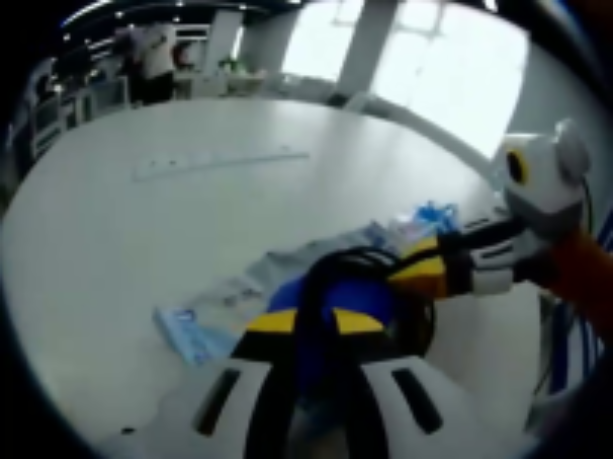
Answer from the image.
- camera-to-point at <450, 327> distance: 5.8 in
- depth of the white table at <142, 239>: 5.6 in
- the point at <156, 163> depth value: 9.1 in
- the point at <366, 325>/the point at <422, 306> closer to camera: The point at <366, 325>
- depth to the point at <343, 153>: 16.0 in
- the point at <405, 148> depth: 26.1 in
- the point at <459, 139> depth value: 60.2 in
